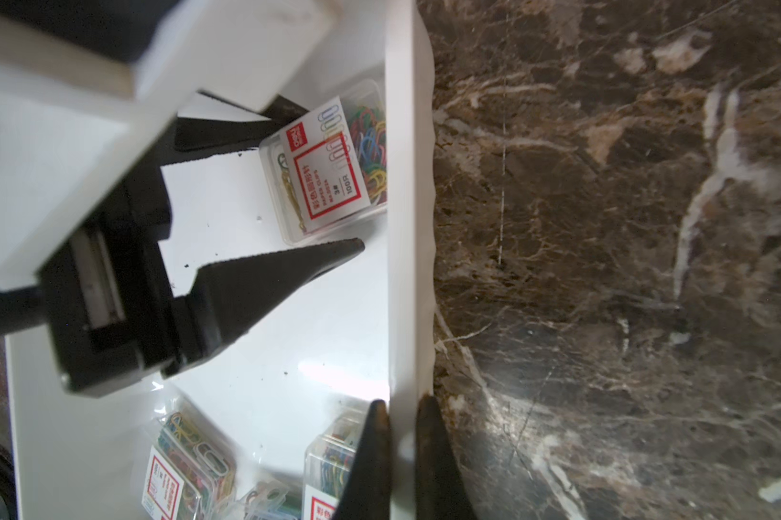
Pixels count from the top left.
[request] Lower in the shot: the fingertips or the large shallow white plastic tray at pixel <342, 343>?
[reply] the fingertips
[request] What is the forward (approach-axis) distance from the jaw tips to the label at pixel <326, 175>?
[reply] approx. 3.1 inches
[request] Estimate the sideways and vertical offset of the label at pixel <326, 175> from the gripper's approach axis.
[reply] left 1.4 inches, up 1.8 inches
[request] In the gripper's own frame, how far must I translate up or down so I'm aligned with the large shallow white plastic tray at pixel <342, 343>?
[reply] down 1.4 inches
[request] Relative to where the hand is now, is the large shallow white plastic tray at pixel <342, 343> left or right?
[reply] left
